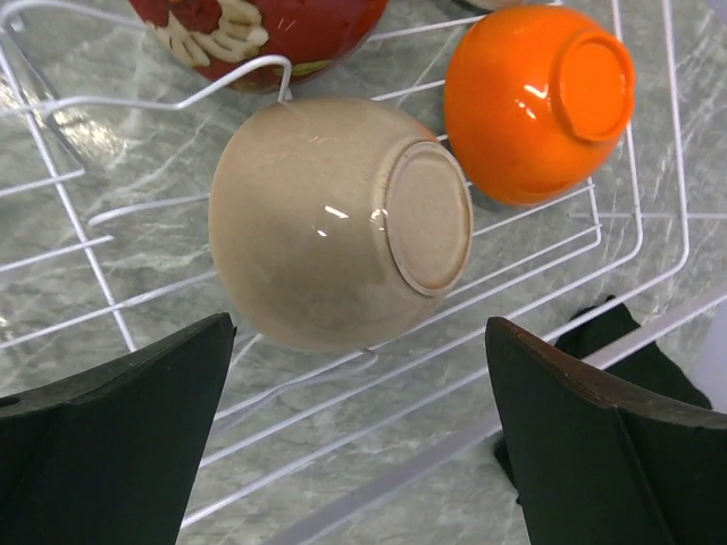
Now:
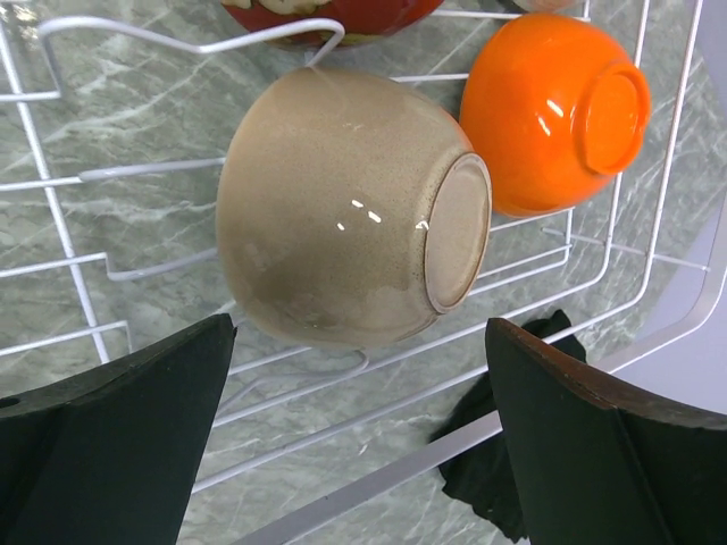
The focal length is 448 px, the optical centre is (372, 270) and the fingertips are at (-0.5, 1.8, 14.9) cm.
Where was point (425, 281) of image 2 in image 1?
[396, 264]
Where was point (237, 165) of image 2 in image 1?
[219, 194]
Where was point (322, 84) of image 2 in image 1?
[286, 112]
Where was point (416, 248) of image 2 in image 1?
[379, 233]
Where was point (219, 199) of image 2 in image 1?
[210, 226]
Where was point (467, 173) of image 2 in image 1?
[428, 160]
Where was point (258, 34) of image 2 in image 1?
[218, 82]
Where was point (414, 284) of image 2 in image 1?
[387, 269]
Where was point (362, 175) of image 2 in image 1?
[317, 177]
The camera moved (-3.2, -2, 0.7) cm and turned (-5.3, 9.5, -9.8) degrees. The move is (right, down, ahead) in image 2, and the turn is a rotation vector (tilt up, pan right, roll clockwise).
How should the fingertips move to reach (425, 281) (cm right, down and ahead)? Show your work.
Same point in image 1: (396, 264)
Lens distortion: small
Without the rotation = (396, 264) rotated by (5.3, -9.5, 9.8) degrees = (326, 220)
Disparity in x = 326 − 425 = -99 px
Pixels from centre = 326 − 372 = -46 px
Depth = (focal length × move right − pixels from centre × move ahead) ÷ disparity = (448 × (-3.2) − (-46) × 0.7) ÷ (-99) = (-1433.6 − (-32.2)) ÷ (-99) = -1401.4 ÷ (-99) = 14.2 cm
Right of the camera = (x − centre x) × depth ÷ focal length = (425 − 372) × 14.2 ÷ 448 = 1.7 cm
Down from the camera = (y − centre y) × depth ÷ focal length = (281 − 270) × 14.2 ÷ 448 = 0.3 cm
From the fingertips = (right, down, depth) − fingertips = (1.7, 0.3, 14.2) − (-0.5, 1.8, 14.9) = (2.2, -1.5, -0.7) cm
Between the fingers? maybe
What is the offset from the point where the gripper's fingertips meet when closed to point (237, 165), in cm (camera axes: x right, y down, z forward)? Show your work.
Same point in image 1: (219, 194)
Lens distortion: small
Without the rotation = (219, 194) rotated by (5.3, -9.5, 9.8) degrees = (147, 109)
Disparity in x = 147 − 237 = -90 px
Pixels from centre = 147 − 372 = -225 px
Depth = (focal length × move right − pixels from centre × move ahead) ÷ disparity = (448 × (-3.2) − (-225) × 0.7) ÷ (-90) = (-1433.6 − (-157.5)) ÷ (-90) = -1276.1 ÷ (-90) = 14.2 cm
Right of the camera = (x − centre x) × depth ÷ focal length = (237 − 372) × 14.2 ÷ 448 = -4.3 cm
Down from the camera = (y − centre y) × depth ÷ focal length = (165 − 270) × 14.2 ÷ 448 = -3.3 cm
From the fingertips = (right, down, depth) − fingertips = (-4.3, -3.3, 14.2) − (-0.5, 1.8, 14.9) = (-3.8, -5.1, -0.7) cm
Between the fingers? no
